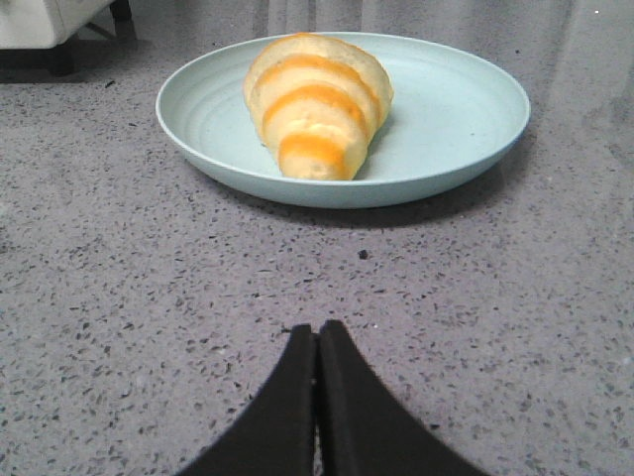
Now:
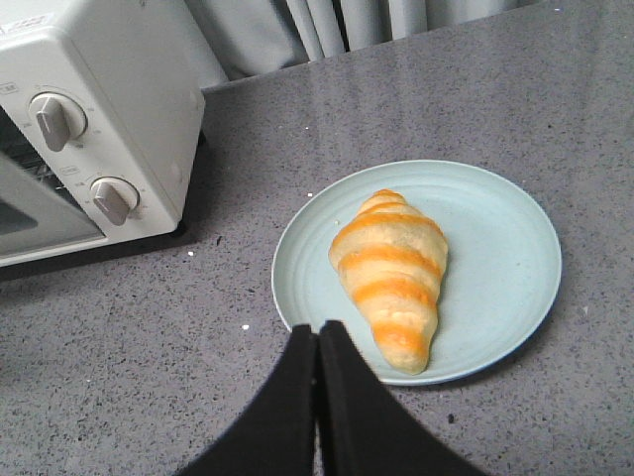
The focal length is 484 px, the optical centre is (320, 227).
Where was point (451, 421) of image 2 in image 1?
[363, 257]
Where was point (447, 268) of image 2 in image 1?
[386, 128]
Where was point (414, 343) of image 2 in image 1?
[332, 157]
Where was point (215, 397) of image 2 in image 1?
[36, 207]
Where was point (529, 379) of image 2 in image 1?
[473, 228]
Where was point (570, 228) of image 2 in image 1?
[535, 118]
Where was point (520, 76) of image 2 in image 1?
[490, 20]
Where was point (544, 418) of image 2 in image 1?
[489, 265]
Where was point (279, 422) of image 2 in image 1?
on the gripper
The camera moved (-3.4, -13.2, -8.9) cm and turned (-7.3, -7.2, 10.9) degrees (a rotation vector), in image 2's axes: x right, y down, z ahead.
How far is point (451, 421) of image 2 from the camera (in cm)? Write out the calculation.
Match in image 1: (363, 257)
Lens distortion: small
Corrected for the turn = (363, 257) rotated by (7.3, 7.2, -10.9) degrees = (424, 181)
Parallax in y = 181 - 421 = -240 px
Pixels from centre = 181 - 227 = -46 px
Depth = (focal length * move down - pixels from centre * move ahead) / parallax = (484 * (-13.2) - (-46) * (-8.9)) / (-240) = (-6388.8 - 409.4) / (-240) = -6798.2 / (-240) = 28.3 cm
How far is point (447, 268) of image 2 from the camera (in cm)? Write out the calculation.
Match in image 1: (386, 128)
Lens distortion: small
Corrected for the turn = (386, 128) rotated by (7.3, 7.2, -10.9) degrees = (425, 41)
Parallax in y = 41 - 268 = -227 px
Pixels from centre = 41 - 227 = -186 px
Depth = (focal length * move down - pixels from centre * move ahead) / parallax = (484 * (-13.2) - (-186) * (-8.9)) / (-227) = (-6388.8 - 1655.4) / (-227) = -8044.2 / (-227) = 35.4 cm
